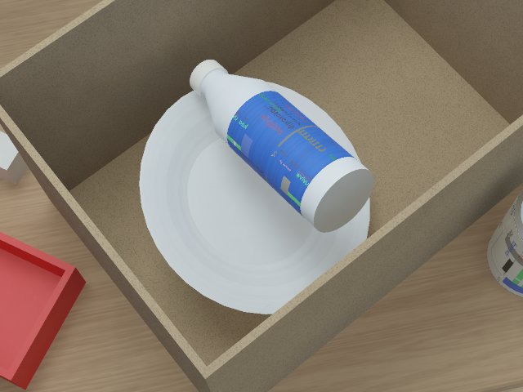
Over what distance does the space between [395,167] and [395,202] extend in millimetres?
34

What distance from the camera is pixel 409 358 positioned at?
0.780 metres

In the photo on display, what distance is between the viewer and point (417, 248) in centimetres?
72.2

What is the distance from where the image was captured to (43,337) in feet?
2.512

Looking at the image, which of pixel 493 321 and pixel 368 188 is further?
pixel 493 321

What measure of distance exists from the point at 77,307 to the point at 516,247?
374mm

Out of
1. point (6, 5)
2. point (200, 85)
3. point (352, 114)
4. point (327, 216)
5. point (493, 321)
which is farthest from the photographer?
point (6, 5)

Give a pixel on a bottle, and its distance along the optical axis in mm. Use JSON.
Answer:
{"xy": [284, 147], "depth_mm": 666}

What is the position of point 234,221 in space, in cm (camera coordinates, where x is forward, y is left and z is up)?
(76.0, 2.3, -2.1)

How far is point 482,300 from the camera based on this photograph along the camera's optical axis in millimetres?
797

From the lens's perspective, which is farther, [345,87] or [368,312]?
[345,87]

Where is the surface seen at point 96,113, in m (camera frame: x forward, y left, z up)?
(0.763, 0.137, 0.069)

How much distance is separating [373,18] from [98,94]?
30.1 cm

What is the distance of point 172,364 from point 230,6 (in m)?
0.308

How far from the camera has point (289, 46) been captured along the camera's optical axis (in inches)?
35.00

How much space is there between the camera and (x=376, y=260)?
0.639m

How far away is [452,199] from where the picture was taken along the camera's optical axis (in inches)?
25.78

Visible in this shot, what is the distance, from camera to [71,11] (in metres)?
0.912
